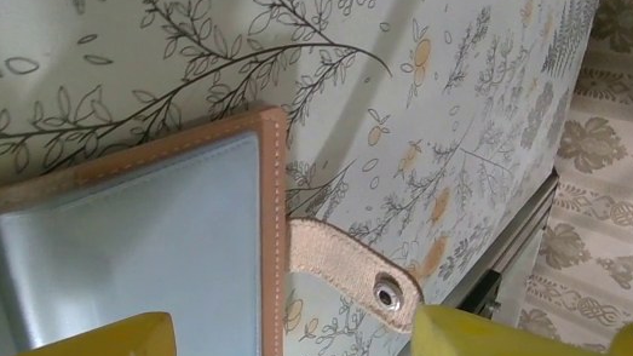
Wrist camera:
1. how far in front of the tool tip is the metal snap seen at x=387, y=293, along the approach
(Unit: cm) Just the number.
4
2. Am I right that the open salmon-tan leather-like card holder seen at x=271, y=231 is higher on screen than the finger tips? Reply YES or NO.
YES
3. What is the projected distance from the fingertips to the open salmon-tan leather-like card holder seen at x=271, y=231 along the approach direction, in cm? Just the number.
5
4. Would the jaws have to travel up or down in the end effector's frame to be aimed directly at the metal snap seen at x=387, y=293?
down
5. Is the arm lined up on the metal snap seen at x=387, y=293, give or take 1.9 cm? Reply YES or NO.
NO
